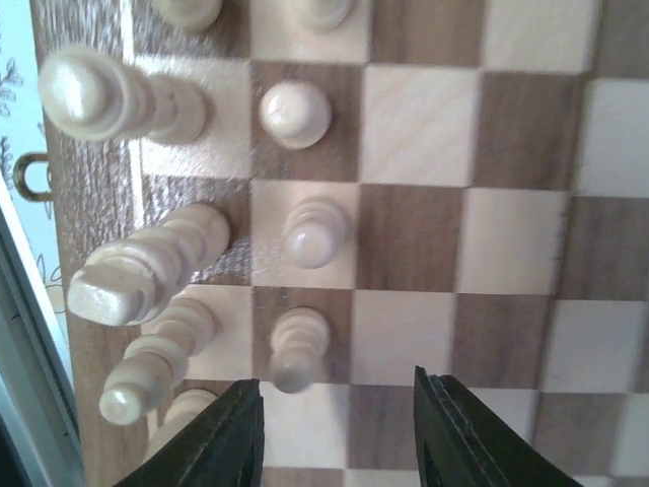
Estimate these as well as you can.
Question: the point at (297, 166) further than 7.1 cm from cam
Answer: yes

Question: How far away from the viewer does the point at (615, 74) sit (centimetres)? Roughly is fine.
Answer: approximately 11 cm

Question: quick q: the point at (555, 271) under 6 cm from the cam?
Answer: no

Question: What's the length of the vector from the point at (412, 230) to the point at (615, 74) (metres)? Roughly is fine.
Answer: approximately 0.07 m

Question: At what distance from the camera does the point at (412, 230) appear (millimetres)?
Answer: approximately 122 mm

